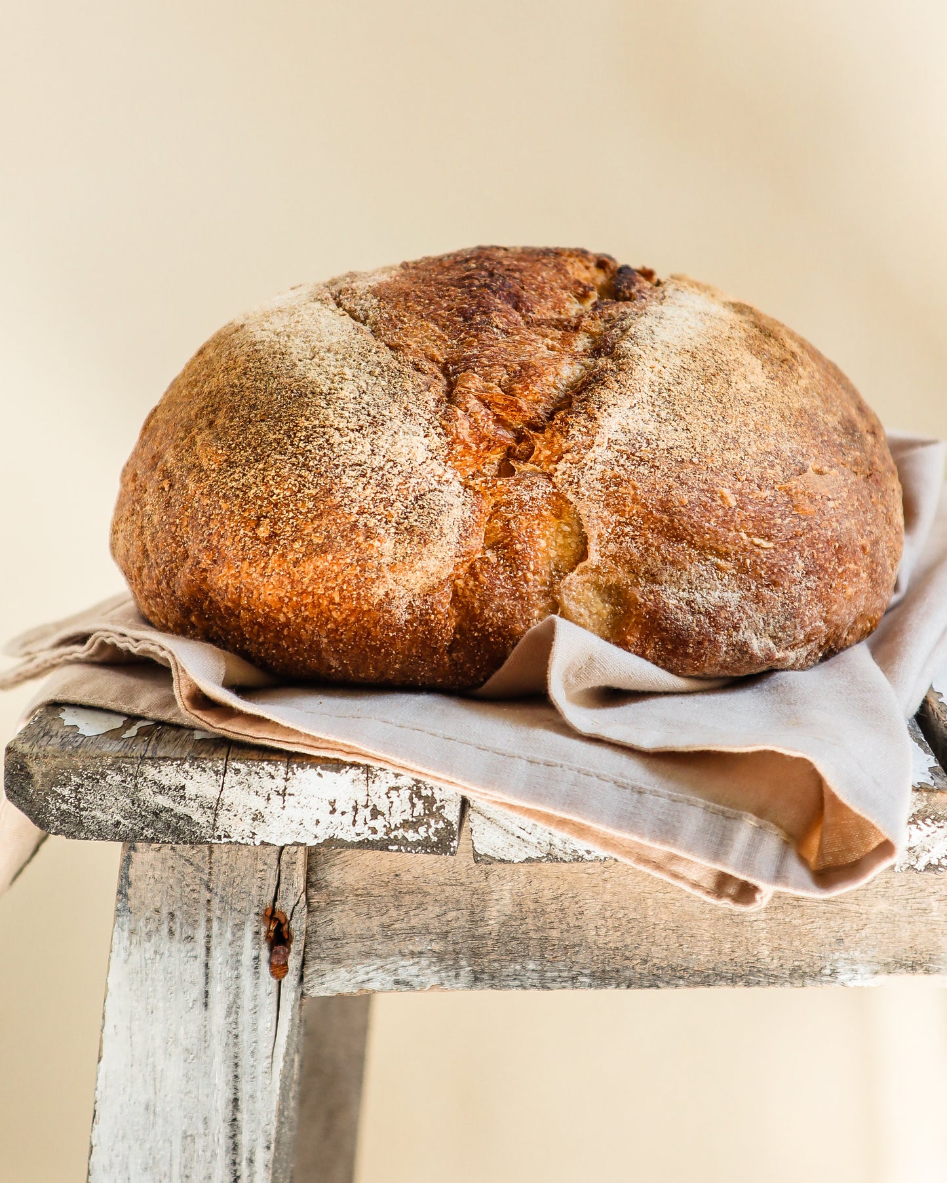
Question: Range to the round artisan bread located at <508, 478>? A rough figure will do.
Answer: ~47 cm

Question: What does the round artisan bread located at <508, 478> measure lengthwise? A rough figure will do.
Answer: ~22 cm

